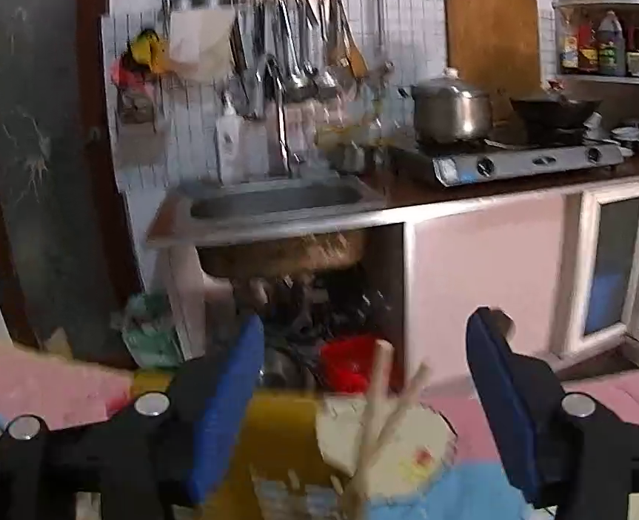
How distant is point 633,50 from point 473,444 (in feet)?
6.015

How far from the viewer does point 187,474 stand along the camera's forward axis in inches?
3.01

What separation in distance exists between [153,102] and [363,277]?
840 millimetres

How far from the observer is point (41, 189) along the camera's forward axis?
1.414 metres

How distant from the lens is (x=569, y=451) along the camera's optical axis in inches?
2.92

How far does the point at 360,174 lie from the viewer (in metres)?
1.421

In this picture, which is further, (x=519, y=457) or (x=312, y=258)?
(x=312, y=258)

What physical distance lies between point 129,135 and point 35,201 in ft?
1.479

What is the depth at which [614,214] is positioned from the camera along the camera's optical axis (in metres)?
1.226

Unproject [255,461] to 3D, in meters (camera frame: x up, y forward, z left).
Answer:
(-0.106, 0.221, 0.034)

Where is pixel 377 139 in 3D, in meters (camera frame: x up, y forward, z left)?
(0.405, 1.497, -0.196)

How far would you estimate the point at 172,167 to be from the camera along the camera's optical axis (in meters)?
1.462

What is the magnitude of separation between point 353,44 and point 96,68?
87.5 centimetres

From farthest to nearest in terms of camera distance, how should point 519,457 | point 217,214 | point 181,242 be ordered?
1. point 217,214
2. point 181,242
3. point 519,457

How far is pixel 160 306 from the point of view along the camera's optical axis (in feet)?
4.909

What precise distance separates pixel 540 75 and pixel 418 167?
84.6 centimetres

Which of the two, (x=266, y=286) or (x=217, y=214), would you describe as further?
(x=266, y=286)

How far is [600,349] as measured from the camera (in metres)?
1.423

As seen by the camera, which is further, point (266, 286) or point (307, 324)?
point (266, 286)

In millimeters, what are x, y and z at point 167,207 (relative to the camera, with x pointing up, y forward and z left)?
(137, 1209, 421)

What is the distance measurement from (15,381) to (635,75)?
205.8 cm

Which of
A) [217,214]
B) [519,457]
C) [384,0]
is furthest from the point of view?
[384,0]

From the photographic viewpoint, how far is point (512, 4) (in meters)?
1.459
